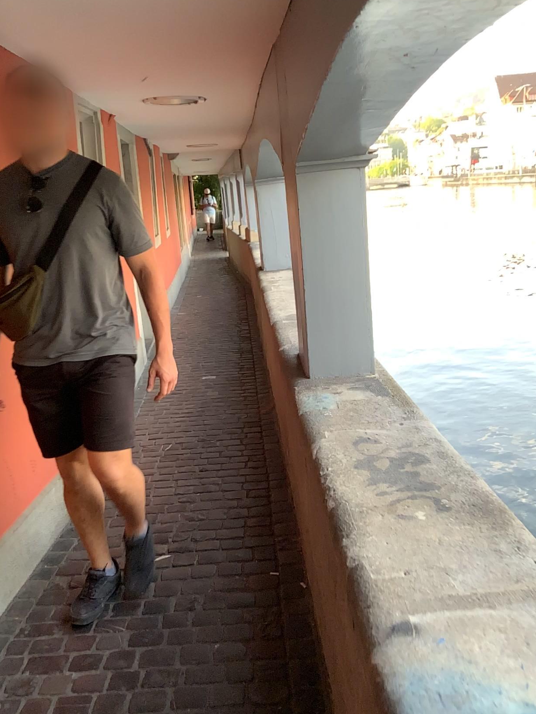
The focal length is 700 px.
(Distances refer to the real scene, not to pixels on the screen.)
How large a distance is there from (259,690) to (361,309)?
1.45m

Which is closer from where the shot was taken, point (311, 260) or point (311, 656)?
point (311, 656)

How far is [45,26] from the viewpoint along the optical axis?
2.37 m

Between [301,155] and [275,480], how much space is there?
1.53 metres

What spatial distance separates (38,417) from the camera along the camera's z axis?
7.34 feet

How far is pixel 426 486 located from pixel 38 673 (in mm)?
1298

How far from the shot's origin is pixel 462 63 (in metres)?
1.56

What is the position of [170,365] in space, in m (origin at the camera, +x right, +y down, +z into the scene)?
(-0.31, 0.03, 2.26)

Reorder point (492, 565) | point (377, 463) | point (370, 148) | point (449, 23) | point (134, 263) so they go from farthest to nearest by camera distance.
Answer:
point (370, 148) > point (134, 263) > point (377, 463) > point (492, 565) > point (449, 23)

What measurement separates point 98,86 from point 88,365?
2071 mm

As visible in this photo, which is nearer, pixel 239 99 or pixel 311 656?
pixel 311 656

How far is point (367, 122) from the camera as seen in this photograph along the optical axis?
2.10 metres

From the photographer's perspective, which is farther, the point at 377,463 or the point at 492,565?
the point at 377,463

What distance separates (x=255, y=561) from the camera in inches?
105

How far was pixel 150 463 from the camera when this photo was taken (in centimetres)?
367

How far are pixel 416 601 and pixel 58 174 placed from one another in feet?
5.21

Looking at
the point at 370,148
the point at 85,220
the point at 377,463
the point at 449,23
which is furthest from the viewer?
the point at 370,148

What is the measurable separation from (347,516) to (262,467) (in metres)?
1.85

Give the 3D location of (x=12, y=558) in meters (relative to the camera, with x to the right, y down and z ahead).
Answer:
(-0.91, 0.72, 2.51)

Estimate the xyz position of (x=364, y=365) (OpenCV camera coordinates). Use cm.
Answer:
(39, 3, 285)

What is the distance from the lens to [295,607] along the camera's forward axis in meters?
2.36

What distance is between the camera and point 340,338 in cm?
280

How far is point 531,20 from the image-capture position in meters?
1.25
